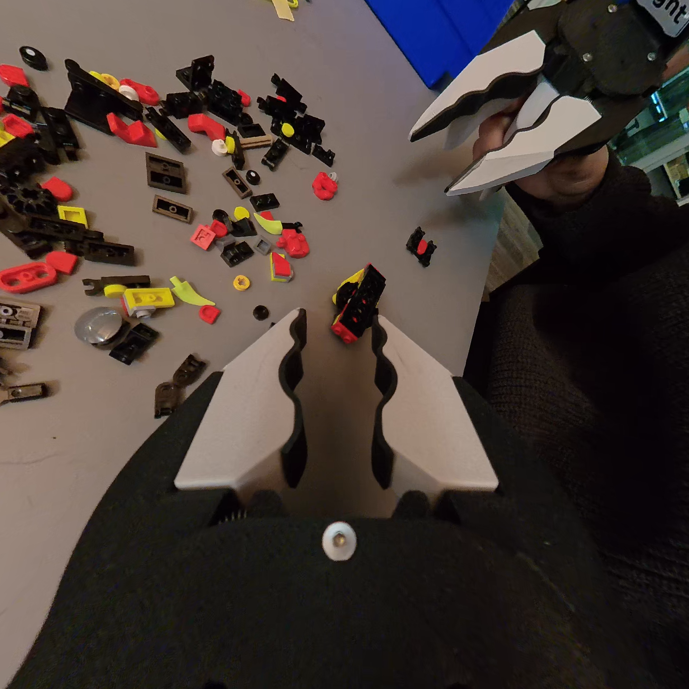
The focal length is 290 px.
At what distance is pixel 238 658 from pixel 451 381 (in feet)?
0.254

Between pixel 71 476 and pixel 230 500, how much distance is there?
0.271ft

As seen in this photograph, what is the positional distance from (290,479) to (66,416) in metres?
0.092

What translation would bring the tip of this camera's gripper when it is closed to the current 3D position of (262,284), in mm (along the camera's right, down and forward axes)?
(-46, -19, 8)

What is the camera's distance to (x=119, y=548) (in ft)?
0.172

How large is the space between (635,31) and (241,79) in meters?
0.250

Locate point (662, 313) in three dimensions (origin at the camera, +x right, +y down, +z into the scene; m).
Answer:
(0.214, -0.021, 0.195)

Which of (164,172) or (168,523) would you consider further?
(164,172)

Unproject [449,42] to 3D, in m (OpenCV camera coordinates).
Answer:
(0.109, -0.315, 0.301)

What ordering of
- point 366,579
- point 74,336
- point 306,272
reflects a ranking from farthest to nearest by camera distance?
point 306,272
point 74,336
point 366,579

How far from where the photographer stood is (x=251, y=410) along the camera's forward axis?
0.265ft

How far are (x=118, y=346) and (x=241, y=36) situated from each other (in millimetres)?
225

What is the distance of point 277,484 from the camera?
0.229ft

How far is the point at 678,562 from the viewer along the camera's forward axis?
0.466ft

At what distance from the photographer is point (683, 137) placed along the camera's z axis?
3031mm

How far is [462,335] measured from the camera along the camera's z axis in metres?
0.261

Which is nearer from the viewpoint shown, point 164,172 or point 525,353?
point 164,172

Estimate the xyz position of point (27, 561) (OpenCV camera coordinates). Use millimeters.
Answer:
(-100, 68, 91)

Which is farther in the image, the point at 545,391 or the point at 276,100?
the point at 545,391

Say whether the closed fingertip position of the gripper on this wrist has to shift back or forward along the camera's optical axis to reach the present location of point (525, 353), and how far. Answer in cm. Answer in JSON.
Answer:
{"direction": "forward", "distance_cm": 7.9}

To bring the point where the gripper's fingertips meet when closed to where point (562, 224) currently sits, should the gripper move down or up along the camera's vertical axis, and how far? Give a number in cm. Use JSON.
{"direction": "up", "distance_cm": 11.3}

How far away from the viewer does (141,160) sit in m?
0.140

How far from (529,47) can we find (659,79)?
8.2cm

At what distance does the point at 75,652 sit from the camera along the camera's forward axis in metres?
0.041

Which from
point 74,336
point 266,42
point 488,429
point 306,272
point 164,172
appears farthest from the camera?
point 266,42

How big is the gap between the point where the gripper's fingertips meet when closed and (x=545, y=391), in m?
0.163

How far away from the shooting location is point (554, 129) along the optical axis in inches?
6.93
